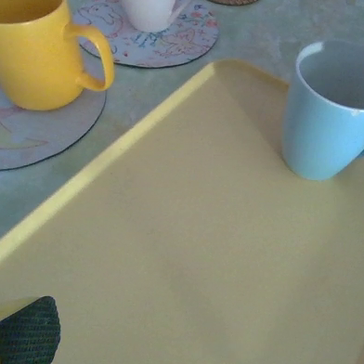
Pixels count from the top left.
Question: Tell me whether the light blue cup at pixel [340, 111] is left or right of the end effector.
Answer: right

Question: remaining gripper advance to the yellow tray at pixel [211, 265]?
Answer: 148 millimetres

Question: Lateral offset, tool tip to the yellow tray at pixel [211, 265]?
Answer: left: 17 millimetres

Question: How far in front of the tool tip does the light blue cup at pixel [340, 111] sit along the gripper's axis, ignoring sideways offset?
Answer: 180 millimetres

